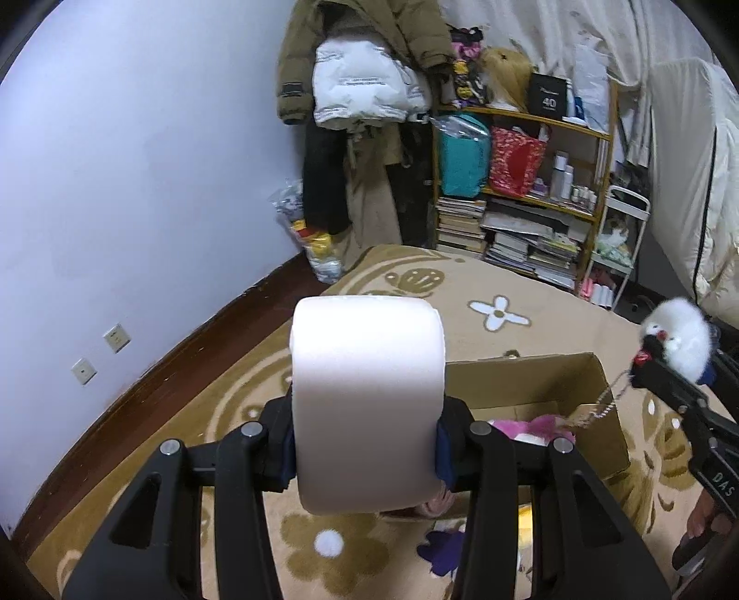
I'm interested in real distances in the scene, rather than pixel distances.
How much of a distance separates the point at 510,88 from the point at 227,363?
1531mm

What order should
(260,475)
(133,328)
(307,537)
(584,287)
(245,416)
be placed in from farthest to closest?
(584,287), (133,328), (245,416), (307,537), (260,475)

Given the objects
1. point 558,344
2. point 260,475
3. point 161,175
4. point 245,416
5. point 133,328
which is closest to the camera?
point 260,475

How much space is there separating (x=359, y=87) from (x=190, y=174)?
65.3 centimetres

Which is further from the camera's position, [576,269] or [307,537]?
[576,269]

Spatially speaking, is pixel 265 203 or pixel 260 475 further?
pixel 265 203

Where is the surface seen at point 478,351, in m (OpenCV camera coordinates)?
(0.168, 0.074, 0.396)

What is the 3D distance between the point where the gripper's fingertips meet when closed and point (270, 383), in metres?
0.319

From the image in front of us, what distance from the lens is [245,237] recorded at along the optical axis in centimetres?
110.9

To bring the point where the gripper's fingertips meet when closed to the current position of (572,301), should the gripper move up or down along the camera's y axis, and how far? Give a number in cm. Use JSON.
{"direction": "up", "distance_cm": 3.5}

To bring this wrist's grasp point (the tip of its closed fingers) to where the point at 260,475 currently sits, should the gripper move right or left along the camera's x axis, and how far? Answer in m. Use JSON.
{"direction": "left", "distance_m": 0.029}

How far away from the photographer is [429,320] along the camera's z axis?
3.56 inches

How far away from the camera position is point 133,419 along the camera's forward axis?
0.814 meters

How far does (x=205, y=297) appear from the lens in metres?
1.051

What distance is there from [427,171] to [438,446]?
1226 mm

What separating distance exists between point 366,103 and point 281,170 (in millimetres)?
590

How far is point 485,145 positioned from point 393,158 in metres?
0.374

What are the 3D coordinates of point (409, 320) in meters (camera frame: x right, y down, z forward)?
(0.014, 0.006, 0.089)

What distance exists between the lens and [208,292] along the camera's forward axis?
3.472ft

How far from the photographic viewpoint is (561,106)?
0.630 m

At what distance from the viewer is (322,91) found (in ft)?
2.171

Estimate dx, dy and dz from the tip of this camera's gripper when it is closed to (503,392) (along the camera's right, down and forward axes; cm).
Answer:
(16.3, 7.2, 16.4)

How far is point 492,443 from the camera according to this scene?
70mm

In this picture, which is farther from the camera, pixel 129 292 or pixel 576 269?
pixel 576 269

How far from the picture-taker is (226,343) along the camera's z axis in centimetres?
114.4

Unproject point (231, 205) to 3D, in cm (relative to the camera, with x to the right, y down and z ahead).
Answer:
(-53.2, -38.4, 100.1)

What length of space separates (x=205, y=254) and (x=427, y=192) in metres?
0.960
